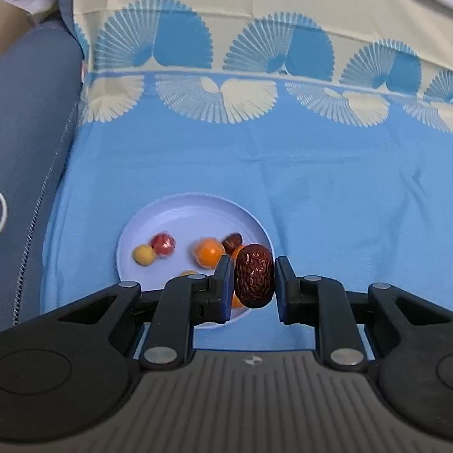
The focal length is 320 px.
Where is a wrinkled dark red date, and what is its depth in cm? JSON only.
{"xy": [255, 281], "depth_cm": 13.4}
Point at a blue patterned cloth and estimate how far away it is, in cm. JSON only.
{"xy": [350, 179], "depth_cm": 56.0}
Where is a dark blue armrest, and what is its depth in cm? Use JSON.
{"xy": [1, 140], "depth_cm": 30.6}
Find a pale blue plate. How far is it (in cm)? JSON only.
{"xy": [180, 213], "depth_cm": 44.1}
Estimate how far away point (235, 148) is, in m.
0.574
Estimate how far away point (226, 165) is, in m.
0.541
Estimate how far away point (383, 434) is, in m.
0.037
